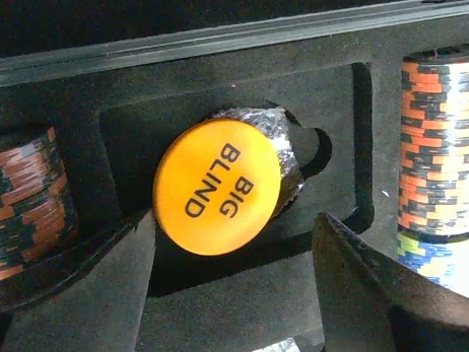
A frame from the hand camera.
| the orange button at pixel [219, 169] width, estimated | 4.6 centimetres |
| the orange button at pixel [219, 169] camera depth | 14.5 centimetres |
